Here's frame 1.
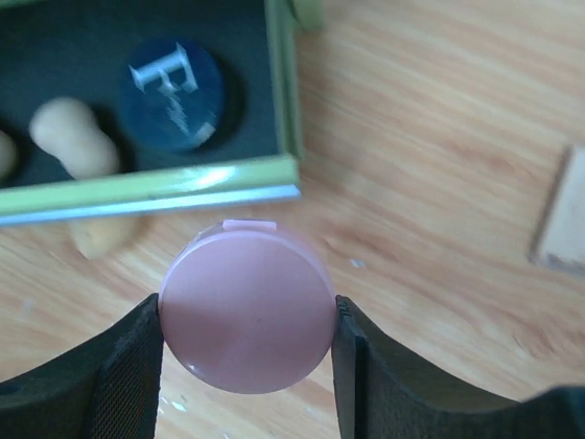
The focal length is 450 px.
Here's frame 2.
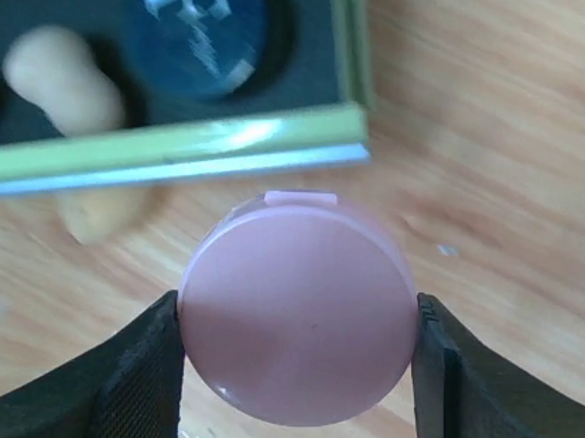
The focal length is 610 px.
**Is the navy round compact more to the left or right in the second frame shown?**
left

